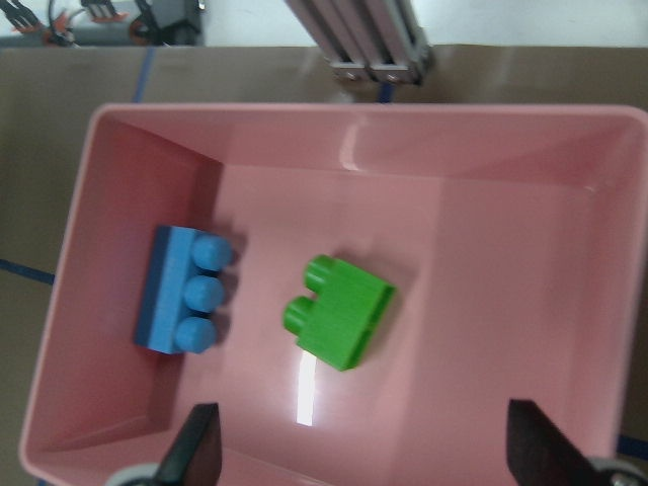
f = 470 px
- Report the depth difference of the blue block @ 183,293 with respect to the spot at pixel 570,144.
[A] 17.7 centimetres
[B] 12.0 centimetres
- B
- What depth would a depth sensor at the camera report for the green block @ 338,310?
[A] 59.0 centimetres
[B] 30.2 centimetres
- B
- What's the distance to the spot at pixel 314,86 from the camera position?
[A] 37.3 centimetres
[B] 10.6 centimetres
[C] 5.7 centimetres
[D] 19.9 centimetres
- A
- Quick one: depth of the spot at pixel 109,402?
[A] 35.2 centimetres
[B] 59.3 centimetres
- A
- Range to the spot at pixel 374,239?
[A] 81.0 centimetres
[B] 126.1 centimetres
[C] 52.1 centimetres
[D] 33.5 centimetres
- D
